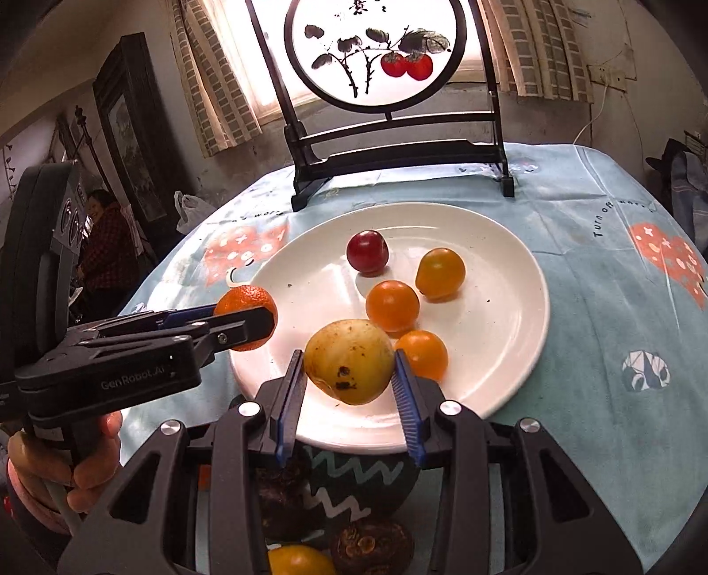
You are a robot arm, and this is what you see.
The physical width of the yellow-green fruit at pixel (350, 354) comes out to 1.4 inches.
In this image, the depth of the white oval plate is roughly 7.0 inches.
From the camera's viewpoint, the closer of the orange at pixel (426, 352) and the yellow-green fruit at pixel (350, 354) is the yellow-green fruit.
